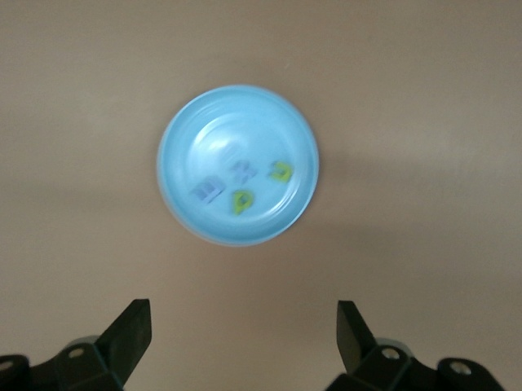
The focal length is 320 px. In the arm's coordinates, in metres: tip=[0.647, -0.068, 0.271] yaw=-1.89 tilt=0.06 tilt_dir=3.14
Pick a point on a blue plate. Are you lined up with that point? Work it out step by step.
Blue plate: pixel (238, 158)
Going straight down, the gripper lands at: (252, 216)
Error right in the picture ≈ -0.016 m
Error up in the picture ≈ 0.078 m
Picture right, in the arm's axes = (cos(yaw), sin(yaw)) = (cos(-1.89), sin(-1.89)) = (-0.314, -0.949)
Picture up, in the arm's axes = (-sin(yaw), cos(yaw)) = (0.949, -0.314)
Move = error right × picture right + error up × picture up = -0.016 × (-0.314, -0.949) + 0.078 × (0.949, -0.314) = (0.079, -0.009) m
New position = tip + move = (0.647, -0.068) + (0.079, -0.009) = (0.726, -0.077) m
Length of the move = √(0.079² + (-0.009)²) = 0.080 m
Lined up (within 0.02 m)? 0.080 ≥ 0.02, so no
